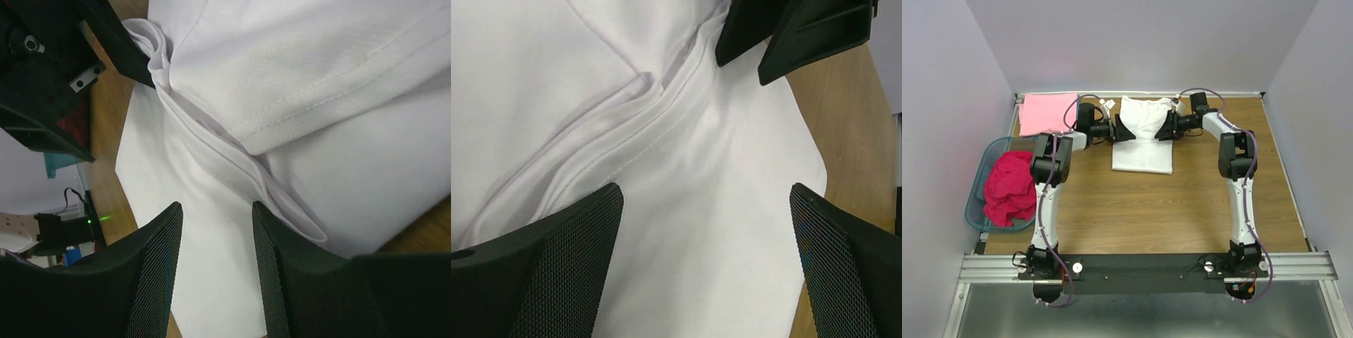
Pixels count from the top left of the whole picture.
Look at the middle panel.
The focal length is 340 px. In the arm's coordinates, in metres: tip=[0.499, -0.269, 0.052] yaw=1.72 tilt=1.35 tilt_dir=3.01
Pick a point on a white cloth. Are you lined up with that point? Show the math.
White cloth: at (541, 37)
Going straight down, the gripper lands at: (652, 195)
Gap right in the picture ≈ -0.066 m
Gap up in the picture ≈ 0.054 m
Picture right, in the arm's axes = (cos(yaw), sin(yaw)) = (cos(1.72), sin(1.72)) = (-0.149, 0.989)
Picture up, in the arm's axes = (-sin(yaw), cos(yaw)) = (-0.989, -0.149)
Move = gap right · picture right + gap up · picture up = -0.066 · (-0.149, 0.989) + 0.054 · (-0.989, -0.149) = (-0.044, -0.073) m
Target = tip + move = (0.499, -0.269) + (-0.044, -0.073) = (0.455, -0.342) m
Length of the move = √((-0.044)² + (-0.073)²) = 0.085 m
Lined up (within 0.02 m)? 0.085 ≥ 0.02, so no
